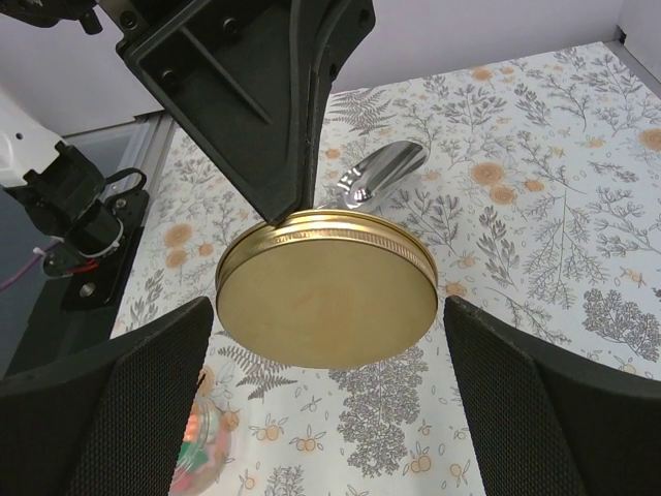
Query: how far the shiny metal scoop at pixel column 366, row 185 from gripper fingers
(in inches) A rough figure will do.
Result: 13 inches
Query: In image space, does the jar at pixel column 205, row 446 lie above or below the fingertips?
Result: below
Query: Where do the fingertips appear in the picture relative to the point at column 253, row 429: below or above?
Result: above
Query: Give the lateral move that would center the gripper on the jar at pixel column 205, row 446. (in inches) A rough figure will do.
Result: left by 4 inches
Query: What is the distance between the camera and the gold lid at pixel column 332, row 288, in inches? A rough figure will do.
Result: 6 inches
